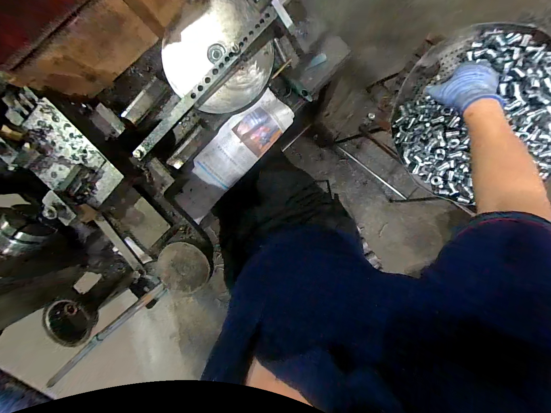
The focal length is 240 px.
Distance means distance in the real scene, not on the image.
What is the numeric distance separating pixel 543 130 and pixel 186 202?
76.4 cm

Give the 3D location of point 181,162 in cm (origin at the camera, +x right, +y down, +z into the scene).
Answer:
(-18.3, -8.6, 46.3)

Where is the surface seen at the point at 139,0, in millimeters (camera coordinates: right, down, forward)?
(-243, -369, 426)

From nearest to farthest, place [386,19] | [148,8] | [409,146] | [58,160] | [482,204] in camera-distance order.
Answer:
1. [482,204]
2. [58,160]
3. [148,8]
4. [409,146]
5. [386,19]

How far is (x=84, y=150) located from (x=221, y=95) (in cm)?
24.2

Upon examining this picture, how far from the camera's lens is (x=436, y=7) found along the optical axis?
114.3 centimetres

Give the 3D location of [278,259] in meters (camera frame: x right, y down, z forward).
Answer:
(0.007, 0.117, 0.532)

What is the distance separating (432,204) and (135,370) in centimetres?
194.2

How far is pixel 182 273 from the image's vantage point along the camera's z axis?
0.443 metres

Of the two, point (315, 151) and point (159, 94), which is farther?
point (315, 151)

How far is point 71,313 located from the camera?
0.632 metres

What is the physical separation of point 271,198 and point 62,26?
49.6cm

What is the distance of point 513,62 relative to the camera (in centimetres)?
48.4

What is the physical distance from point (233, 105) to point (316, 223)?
0.317m

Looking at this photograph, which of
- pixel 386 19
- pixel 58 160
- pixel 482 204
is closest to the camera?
pixel 482 204

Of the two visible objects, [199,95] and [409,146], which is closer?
[199,95]

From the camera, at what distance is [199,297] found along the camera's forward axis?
1.493 metres

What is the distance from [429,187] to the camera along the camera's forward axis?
58.6cm

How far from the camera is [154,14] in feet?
1.525

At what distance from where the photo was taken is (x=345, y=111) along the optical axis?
115.5cm

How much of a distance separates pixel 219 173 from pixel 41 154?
0.300m

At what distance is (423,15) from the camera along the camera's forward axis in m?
1.156

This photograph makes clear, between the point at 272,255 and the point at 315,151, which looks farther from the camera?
the point at 315,151
